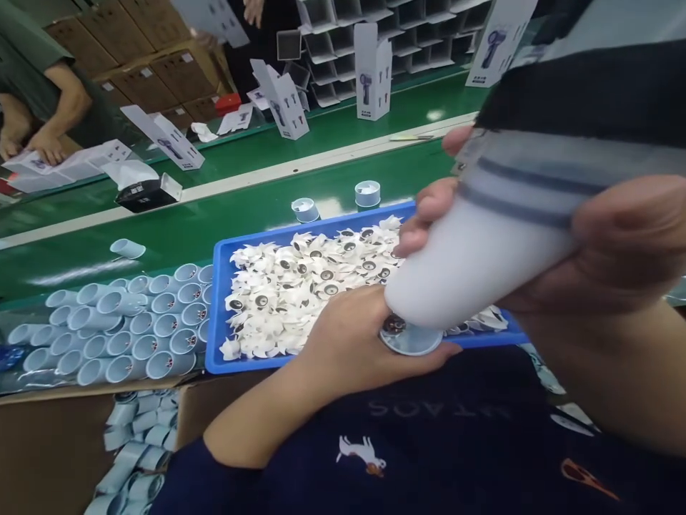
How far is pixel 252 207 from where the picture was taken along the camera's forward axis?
72.2cm

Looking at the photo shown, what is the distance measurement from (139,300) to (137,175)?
1.600ft

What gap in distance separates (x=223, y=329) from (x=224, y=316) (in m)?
0.03

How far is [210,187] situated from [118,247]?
13.36 inches

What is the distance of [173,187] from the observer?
2.098 feet

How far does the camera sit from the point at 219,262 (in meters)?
0.40

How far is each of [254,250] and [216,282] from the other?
0.338 feet

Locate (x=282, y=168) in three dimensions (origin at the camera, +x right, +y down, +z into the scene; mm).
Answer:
(-178, -343, 642)

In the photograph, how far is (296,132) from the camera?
2.355 ft

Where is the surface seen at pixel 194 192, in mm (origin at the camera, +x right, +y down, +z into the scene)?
(-475, -276, 659)

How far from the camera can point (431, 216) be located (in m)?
0.11

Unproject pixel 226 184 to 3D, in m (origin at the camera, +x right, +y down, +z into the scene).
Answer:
(-0.358, -0.297, 0.645)

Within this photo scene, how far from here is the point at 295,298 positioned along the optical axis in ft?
1.13

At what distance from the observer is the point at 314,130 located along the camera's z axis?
0.81 metres

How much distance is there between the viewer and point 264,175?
2.117ft

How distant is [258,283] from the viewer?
38.2 centimetres

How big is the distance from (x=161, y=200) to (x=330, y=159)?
54.1 centimetres
